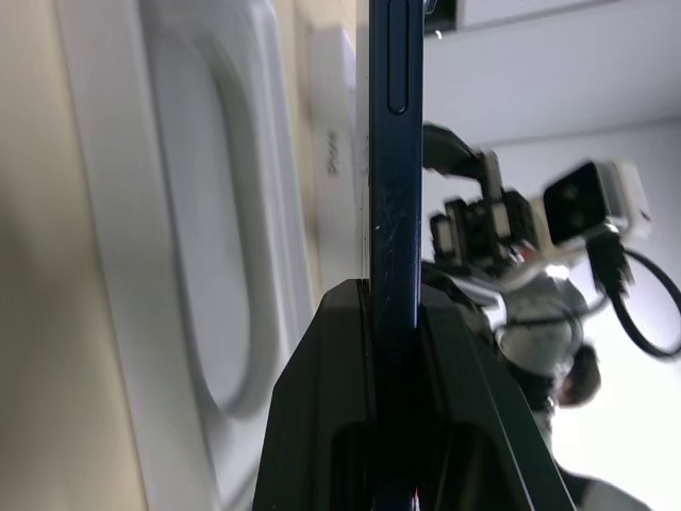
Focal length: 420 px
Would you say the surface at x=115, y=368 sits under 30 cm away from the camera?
Yes
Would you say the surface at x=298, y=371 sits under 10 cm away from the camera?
Yes
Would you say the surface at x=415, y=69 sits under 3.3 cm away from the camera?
No
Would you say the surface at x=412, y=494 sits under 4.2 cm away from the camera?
No
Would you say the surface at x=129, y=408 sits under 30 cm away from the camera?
Yes
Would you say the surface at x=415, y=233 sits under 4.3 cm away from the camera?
No
